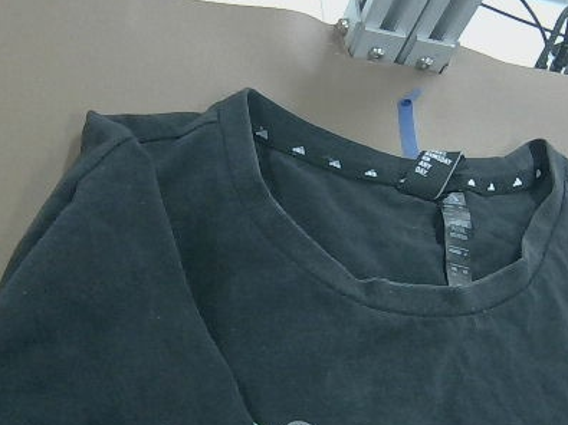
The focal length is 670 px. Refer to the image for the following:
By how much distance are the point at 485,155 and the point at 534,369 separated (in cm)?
13.9

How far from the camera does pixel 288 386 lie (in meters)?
0.28

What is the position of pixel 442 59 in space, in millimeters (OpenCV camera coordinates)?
(98, -94, 416)

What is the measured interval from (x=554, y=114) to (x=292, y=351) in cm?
26.6

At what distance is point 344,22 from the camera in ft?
1.35

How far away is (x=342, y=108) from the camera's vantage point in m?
0.39

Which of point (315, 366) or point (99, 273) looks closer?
point (99, 273)

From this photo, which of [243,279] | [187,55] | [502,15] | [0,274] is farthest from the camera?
[502,15]

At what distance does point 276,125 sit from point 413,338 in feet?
0.44

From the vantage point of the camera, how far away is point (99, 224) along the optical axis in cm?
26.6

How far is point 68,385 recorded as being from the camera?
24.0 cm

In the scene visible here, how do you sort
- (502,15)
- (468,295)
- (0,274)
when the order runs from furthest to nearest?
(502,15) > (468,295) > (0,274)

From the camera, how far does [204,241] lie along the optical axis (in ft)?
1.01

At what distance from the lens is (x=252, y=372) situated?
10.95 inches

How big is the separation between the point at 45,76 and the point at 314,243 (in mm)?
156

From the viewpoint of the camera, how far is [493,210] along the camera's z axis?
374 millimetres

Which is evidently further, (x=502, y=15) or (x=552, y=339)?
(x=502, y=15)

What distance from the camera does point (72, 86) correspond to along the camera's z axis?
344 mm

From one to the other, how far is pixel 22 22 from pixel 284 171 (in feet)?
0.51

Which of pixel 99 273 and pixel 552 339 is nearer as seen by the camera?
pixel 99 273

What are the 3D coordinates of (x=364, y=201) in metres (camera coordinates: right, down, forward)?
(0.042, -0.006, 0.351)

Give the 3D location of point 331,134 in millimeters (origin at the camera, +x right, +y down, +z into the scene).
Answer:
(26, -42, 367)

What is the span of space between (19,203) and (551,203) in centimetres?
28.0
